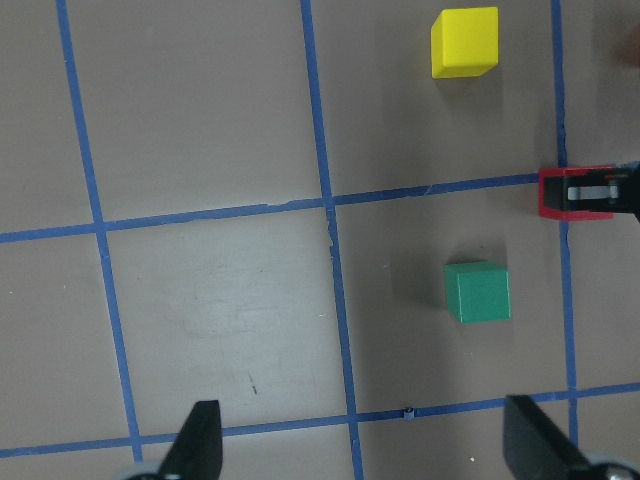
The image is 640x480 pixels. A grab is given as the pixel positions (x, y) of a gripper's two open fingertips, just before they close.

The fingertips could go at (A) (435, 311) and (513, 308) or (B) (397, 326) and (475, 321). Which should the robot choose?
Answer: A

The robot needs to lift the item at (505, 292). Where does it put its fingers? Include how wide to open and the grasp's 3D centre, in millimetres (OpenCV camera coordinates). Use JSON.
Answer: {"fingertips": [[438, 264], [511, 310]], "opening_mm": 90, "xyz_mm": [153, 49, 468]}

